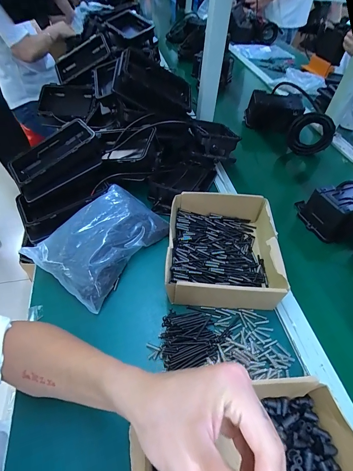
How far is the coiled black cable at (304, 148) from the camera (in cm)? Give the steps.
Opposite edges: (287, 133), (335, 133)
Actual size ≈ 13.8 cm
Size in pixels = 335 − 287 = 48 px
Focal length ≈ 260 px
Distance from the camera = focal length × actual size ÷ size in pixels = 260 × 13.8 ÷ 48 = 74.8 cm
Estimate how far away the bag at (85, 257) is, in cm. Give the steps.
Opposite edges: (135, 197), (59, 283)
Actual size ≈ 21.4 cm
Size in pixels = √((135 − 59)² + (283 − 197)²) = 115 px
Distance from the camera = focal length × actual size ÷ size in pixels = 260 × 21.4 ÷ 115 = 48.4 cm
